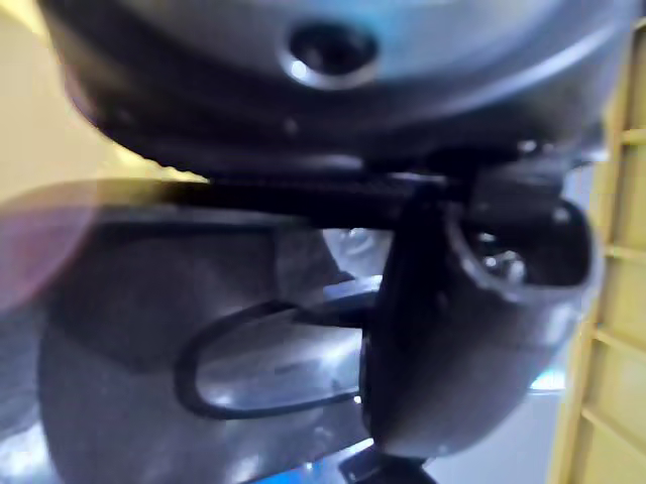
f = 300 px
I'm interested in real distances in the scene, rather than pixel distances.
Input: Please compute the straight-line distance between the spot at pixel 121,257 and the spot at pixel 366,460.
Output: 105 millimeters
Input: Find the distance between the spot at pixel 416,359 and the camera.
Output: 67 millimeters
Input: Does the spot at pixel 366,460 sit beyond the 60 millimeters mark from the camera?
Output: yes
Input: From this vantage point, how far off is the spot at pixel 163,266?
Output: 76 millimeters
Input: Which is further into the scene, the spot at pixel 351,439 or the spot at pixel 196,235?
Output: the spot at pixel 351,439
